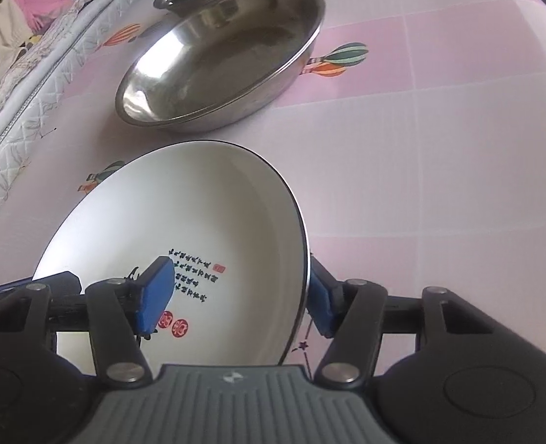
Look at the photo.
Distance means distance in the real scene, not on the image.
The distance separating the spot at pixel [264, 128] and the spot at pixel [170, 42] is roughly 17.2cm.
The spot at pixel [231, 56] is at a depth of 31.6cm.
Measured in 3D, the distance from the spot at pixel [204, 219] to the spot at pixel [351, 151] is 9.4cm.
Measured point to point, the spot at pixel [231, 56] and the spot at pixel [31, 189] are 26.5cm apart.
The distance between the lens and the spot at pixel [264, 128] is 24.6cm.
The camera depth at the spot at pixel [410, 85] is 21.6cm.
